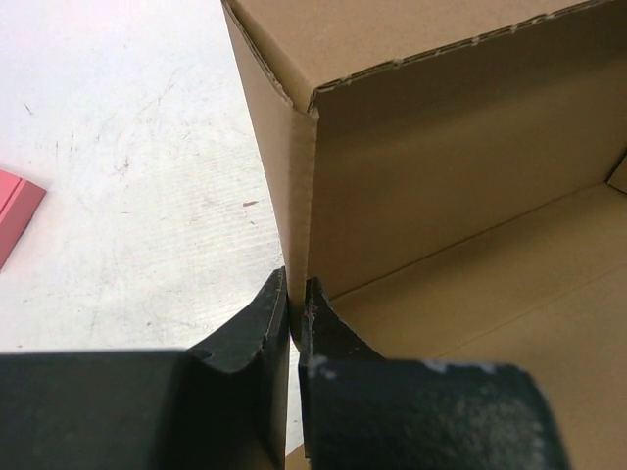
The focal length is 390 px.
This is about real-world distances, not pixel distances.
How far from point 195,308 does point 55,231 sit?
15.1cm

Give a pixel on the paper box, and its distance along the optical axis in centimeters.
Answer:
[441,176], 19.1 centimeters

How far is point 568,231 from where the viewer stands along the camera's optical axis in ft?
0.840

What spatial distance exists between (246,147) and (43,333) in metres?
0.225

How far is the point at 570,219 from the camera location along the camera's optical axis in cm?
26.0

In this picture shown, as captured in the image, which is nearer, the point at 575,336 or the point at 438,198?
the point at 438,198

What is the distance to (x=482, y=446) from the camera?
30 mm

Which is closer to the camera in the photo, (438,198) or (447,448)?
(447,448)

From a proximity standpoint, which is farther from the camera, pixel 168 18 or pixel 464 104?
pixel 168 18

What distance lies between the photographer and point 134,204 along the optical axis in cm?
33.1

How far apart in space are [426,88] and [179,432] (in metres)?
0.147

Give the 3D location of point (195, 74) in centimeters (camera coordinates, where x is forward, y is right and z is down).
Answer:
(36.4, -11.0, -15.6)

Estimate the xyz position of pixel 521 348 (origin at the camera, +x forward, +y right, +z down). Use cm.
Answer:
(22.4, 12.4, 6.4)

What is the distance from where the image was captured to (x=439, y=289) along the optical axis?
9.48 inches

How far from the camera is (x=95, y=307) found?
0.308 m

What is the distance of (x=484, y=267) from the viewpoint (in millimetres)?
247

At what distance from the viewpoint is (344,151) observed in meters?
0.159

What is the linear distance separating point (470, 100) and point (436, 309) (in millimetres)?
126
